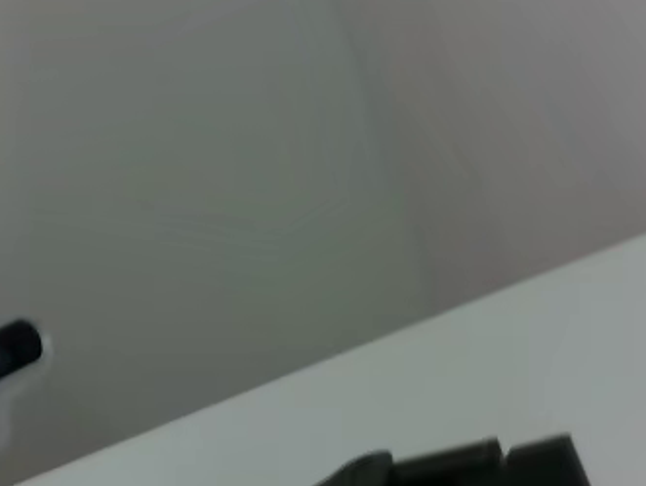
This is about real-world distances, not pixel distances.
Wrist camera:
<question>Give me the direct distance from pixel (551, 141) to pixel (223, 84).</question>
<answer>291 millimeters.</answer>
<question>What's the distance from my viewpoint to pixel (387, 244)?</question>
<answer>1106 millimeters.</answer>
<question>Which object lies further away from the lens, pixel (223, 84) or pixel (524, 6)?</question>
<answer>Pixel (223, 84).</answer>
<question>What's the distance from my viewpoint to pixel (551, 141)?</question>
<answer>889 millimeters.</answer>
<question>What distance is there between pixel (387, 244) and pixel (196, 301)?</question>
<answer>186 millimeters.</answer>
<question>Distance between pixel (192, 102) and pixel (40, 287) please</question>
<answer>216 millimeters.</answer>
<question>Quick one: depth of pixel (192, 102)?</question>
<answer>1016 millimeters.</answer>
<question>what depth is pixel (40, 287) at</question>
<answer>1049 millimeters.</answer>
